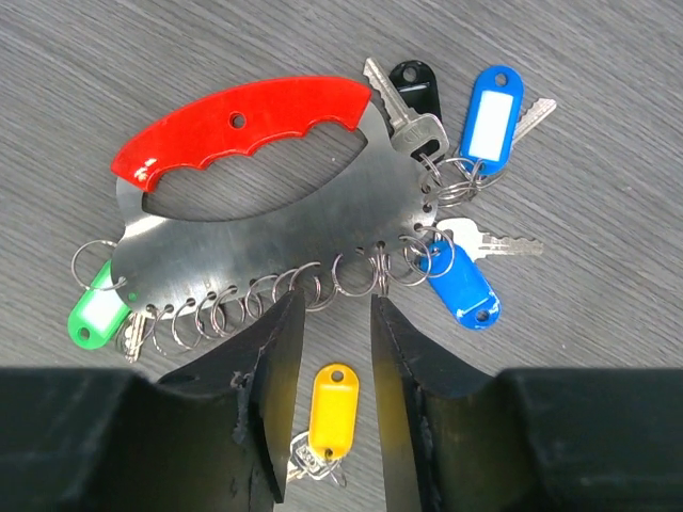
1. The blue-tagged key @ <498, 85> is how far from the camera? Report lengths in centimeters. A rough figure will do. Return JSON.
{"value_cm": 19}
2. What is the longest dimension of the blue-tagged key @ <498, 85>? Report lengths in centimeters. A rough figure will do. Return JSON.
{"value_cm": 4}
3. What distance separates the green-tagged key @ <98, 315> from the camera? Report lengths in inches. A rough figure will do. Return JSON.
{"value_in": 7}
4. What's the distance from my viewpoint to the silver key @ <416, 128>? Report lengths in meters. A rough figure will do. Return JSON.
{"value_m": 0.19}
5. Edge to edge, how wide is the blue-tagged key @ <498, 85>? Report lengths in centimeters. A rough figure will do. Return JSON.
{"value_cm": 2}
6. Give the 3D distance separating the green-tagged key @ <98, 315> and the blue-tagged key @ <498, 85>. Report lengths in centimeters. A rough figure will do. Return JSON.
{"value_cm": 21}
